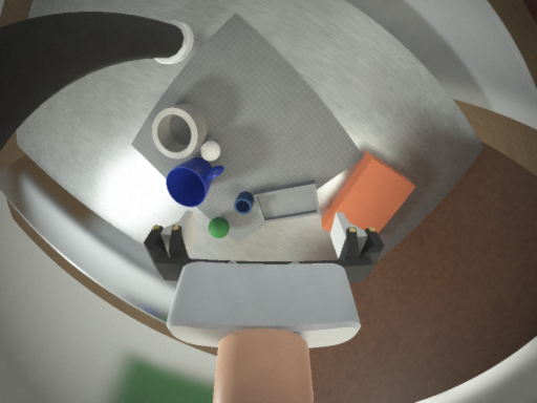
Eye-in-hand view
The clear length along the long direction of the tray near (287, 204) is 4.7 inches.
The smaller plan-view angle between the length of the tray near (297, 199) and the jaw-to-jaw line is 16 deg.
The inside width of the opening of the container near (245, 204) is 1.2 inches.
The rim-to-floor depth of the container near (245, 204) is 1.1 inches.
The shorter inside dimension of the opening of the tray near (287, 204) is 2.5 inches.
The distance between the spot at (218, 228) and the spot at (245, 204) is 3.3 inches.
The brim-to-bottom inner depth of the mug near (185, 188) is 2.7 inches.
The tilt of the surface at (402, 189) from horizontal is 0 deg.
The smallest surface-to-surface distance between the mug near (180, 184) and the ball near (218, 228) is 2.7 inches.
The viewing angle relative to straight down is 32 deg.
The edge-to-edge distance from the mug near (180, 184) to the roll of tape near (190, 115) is 0.4 inches.
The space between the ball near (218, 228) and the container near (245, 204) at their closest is 2.0 inches.
